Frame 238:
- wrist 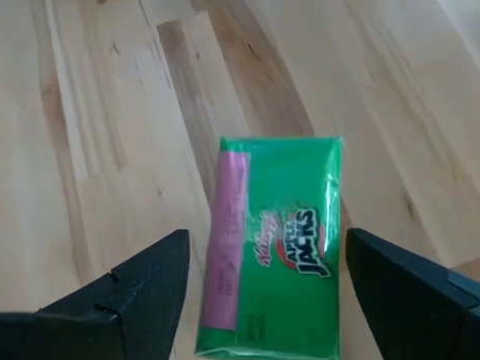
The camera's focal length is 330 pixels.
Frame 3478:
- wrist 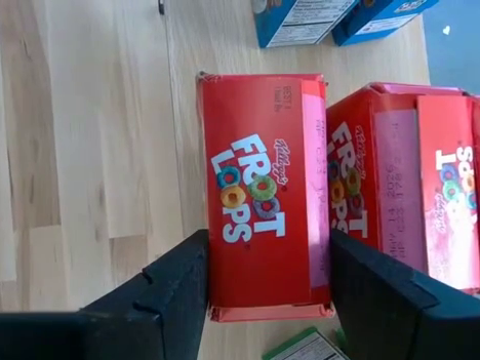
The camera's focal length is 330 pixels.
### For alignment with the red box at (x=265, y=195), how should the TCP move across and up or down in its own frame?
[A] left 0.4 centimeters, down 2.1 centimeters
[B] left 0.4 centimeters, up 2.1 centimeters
B

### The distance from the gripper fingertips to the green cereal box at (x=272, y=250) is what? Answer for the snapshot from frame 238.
0.9 centimeters

